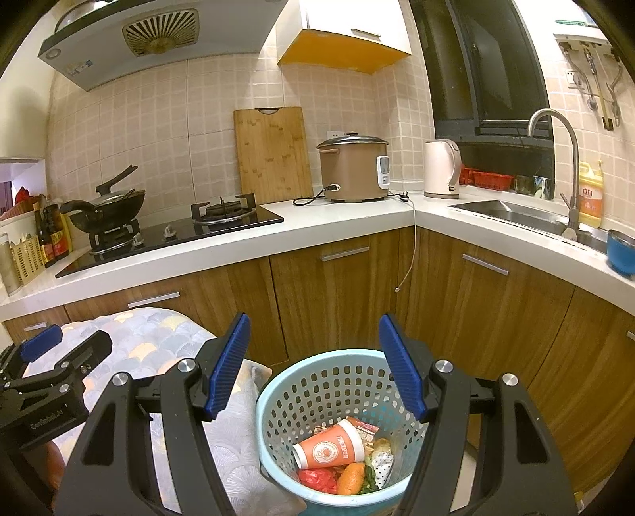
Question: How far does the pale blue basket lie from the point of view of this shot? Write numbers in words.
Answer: forty centimetres

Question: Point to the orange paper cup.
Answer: (331, 446)

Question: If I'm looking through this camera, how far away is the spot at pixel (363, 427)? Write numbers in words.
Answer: thirty-nine centimetres

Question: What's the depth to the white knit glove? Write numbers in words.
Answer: not visible

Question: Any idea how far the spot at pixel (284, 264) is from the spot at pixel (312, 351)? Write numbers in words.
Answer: thirty-one centimetres

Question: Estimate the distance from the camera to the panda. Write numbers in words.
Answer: no panda visible

